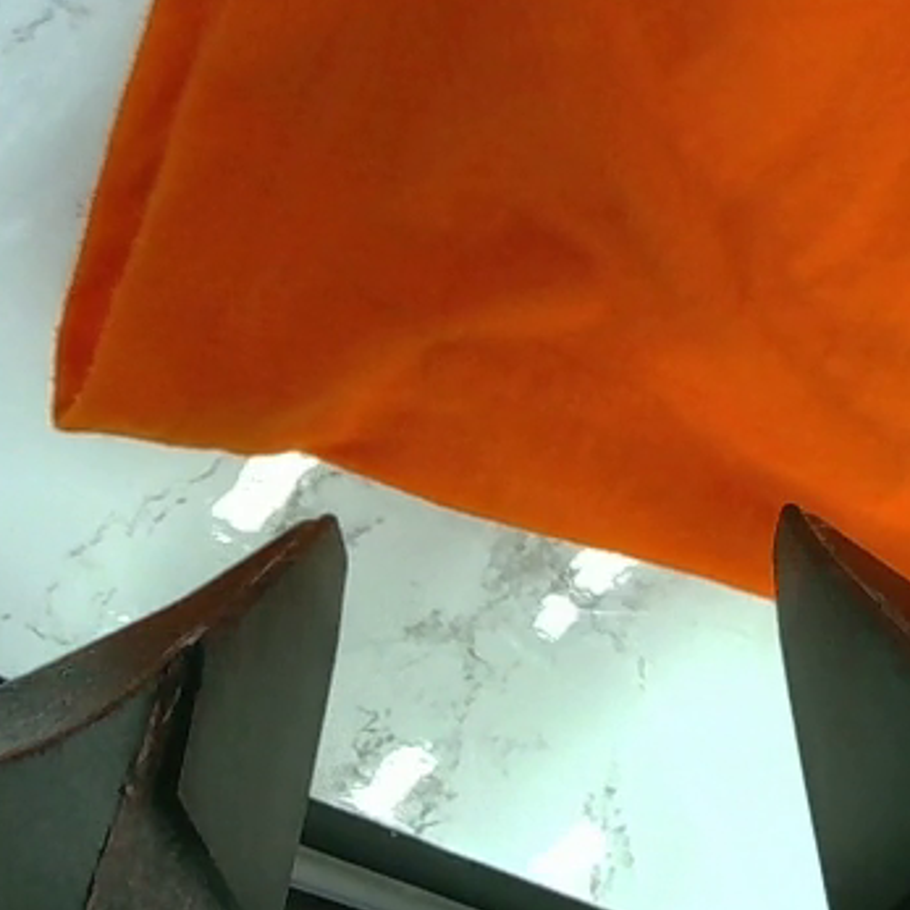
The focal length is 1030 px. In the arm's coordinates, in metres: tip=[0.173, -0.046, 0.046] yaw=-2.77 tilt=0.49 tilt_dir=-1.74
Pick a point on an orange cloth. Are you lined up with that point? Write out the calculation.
Orange cloth: pixel (638, 163)
Spot straight below the gripper: (499, 435)
Gap right in the image ≈ 0.024 m
Gap up in the image ≈ 0.047 m
Image right, in the arm's axes = (cos(yaw), sin(yaw)) = (cos(-2.77), sin(-2.77)) = (-0.932, -0.363)
Image up, in the arm's axes = (-sin(yaw), cos(yaw)) = (0.363, -0.932)
Move = gap right × image right + gap up × image up = 0.024 × (-0.932, -0.363) + 0.047 × (0.363, -0.932) = (-0.005, -0.053) m
New position = tip + move = (0.173, -0.046) + (-0.005, -0.053) = (0.168, -0.099) m
Length of the move = √((-0.005)² + (-0.053)²) = 0.053 m
Lined up (within 0.02 m)? 0.053 ≥ 0.02, so no
